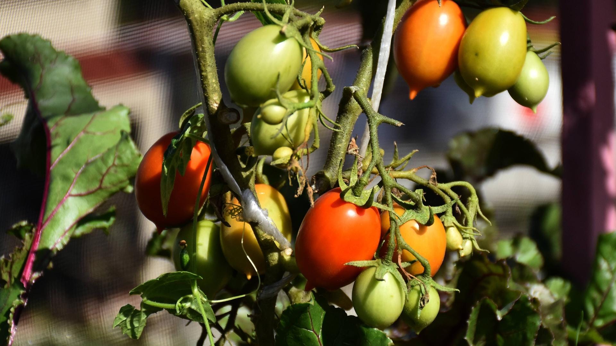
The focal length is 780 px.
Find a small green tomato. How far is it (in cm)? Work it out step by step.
Location: (204, 256)
Edge pixels: (190, 223), (217, 291)
Span in pixels = √((217 - 190)² + (291 - 223)²) = 73 px
Physical span ≈ 5.0 cm
Distance from the camera = focal length × physical span / span in pixels = 780 × 5.0 / 73 = 53.4 cm
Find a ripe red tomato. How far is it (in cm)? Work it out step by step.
Location: (336, 241)
Edge pixels: (310, 289), (354, 204)
Span in pixels = √((354 - 310)² + (289 - 204)²) = 96 px
Physical span ≈ 5.6 cm
Distance from the camera = focal length × physical span / span in pixels = 780 × 5.6 / 96 = 45.5 cm
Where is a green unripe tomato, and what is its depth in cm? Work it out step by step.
Location: (492, 50)
Edge pixels: (478, 97), (507, 7)
Span in pixels = √((507 - 478)² + (97 - 7)²) = 95 px
Physical span ≈ 6.0 cm
Distance from the camera = focal length × physical span / span in pixels = 780 × 6.0 / 95 = 49.3 cm
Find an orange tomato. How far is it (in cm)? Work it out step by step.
Location: (180, 185)
Edge pixels: (154, 223), (198, 142)
Span in pixels = √((198 - 154)² + (223 - 142)²) = 92 px
Physical span ≈ 6.0 cm
Distance from the camera = focal length × physical span / span in pixels = 780 × 6.0 / 92 = 50.9 cm
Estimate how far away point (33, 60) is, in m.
0.689
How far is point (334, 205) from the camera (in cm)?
45.7
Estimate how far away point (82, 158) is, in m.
0.681
